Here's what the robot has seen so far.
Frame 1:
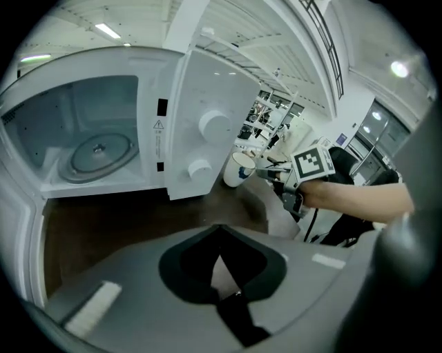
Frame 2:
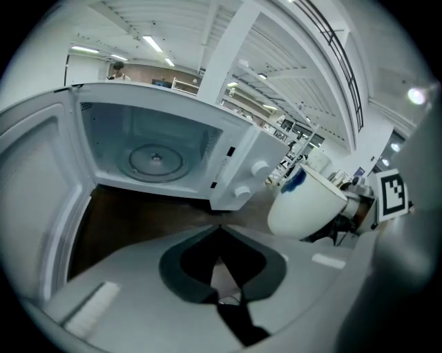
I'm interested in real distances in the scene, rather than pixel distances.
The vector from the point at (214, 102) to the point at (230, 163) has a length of 1067 millimetres.
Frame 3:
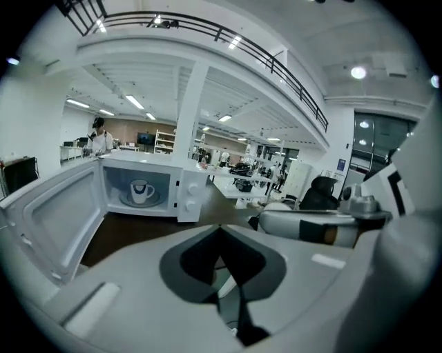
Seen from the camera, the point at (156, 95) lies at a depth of 2489 millimetres.
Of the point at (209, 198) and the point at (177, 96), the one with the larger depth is the point at (177, 96).
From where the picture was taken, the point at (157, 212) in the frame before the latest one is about 214 millimetres away.
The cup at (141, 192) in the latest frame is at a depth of 371 millimetres.
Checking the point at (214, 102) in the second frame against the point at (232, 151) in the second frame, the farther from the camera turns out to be the point at (214, 102) in the second frame.
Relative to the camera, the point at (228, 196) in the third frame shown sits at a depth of 1937 millimetres.
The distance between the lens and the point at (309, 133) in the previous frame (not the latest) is 4103 millimetres.
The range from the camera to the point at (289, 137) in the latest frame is 4126 millimetres.
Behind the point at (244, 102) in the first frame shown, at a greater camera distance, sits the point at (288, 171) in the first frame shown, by 110 millimetres.
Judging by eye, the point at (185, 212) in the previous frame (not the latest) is 247 millimetres from the camera.
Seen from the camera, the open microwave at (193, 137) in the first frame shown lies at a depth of 129 millimetres.
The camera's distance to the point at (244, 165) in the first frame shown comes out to 266 millimetres.
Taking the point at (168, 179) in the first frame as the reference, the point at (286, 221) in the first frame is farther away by 120 millimetres.
